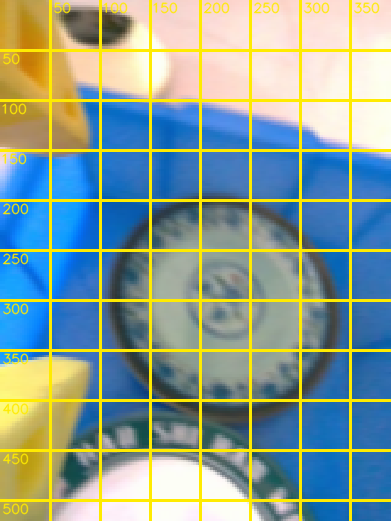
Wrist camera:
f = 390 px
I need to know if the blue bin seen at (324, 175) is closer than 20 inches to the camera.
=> yes
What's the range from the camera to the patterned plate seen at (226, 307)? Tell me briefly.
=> Roughly 10.0 inches.
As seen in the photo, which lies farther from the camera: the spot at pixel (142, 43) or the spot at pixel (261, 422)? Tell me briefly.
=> Probably the spot at pixel (142, 43).
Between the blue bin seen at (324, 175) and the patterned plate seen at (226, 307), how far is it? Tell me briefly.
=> roughly 4.2 inches
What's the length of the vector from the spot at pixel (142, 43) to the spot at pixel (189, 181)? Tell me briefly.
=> About 8.1 inches.
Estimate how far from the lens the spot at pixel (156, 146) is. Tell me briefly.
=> 9.8 inches.
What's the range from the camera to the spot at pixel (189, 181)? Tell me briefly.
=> About 10.8 inches.
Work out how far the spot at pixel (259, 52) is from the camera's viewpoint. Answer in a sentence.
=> It's roughly 16.1 inches from the lens.
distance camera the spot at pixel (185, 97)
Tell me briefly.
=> 14.5 inches or so.
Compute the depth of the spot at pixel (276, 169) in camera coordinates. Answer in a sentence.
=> I'd estimate 9.8 inches.
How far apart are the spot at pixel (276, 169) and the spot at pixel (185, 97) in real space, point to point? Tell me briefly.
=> Estimated: 6.6 inches.
